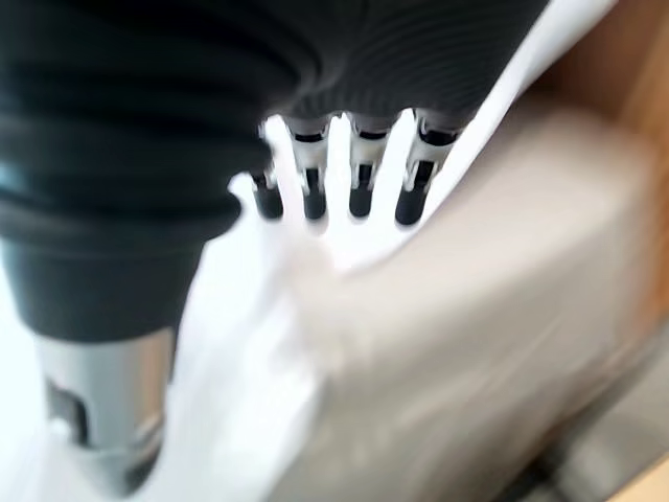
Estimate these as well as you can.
From where this photo was taken, how far away is point (42, 352)? Tell me briefly. Around 6.4 cm.
How far is point (463, 126) located from point (251, 156)? Tell me briefly. ~7.5 cm
Is point (463, 126) at a shallower depth than point (251, 156)? Reply YES or NO. NO
Tell me how far into the scene point (308, 147) sits, measured from the camera. Tell me briefly. 14.3 cm, roughly.
Camera-to-point (35, 315) range? Tell me briefly. 6.0 cm, roughly.
I need to know: is point (54, 411) over 10 cm from the camera? Reply YES or NO. NO
